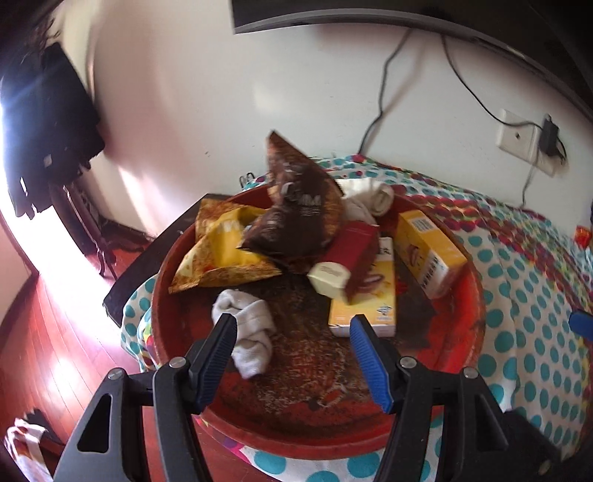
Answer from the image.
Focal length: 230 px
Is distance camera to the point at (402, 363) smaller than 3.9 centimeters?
nope

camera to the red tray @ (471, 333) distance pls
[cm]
around 13.7 centimeters

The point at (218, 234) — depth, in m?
around 0.201 meters

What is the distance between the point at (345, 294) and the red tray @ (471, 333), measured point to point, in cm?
around 11.8 centimeters

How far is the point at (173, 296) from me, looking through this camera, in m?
around 0.206 meters

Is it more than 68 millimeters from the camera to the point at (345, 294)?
yep

